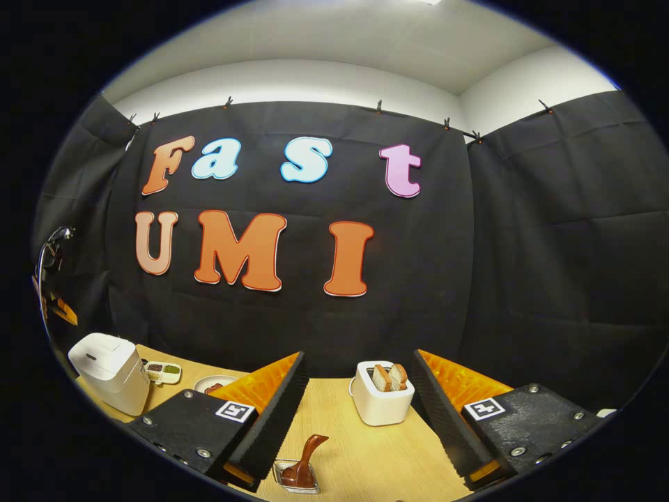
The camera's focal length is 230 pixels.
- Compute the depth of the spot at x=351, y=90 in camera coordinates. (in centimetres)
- 110.1 centimetres
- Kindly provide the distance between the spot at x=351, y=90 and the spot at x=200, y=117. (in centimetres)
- 95.4 centimetres
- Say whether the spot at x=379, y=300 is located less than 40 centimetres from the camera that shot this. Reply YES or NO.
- NO
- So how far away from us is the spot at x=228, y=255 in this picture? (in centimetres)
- 76.3 centimetres
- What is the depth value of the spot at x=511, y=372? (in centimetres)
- 48.0 centimetres
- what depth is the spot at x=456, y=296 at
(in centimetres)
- 84.7 centimetres
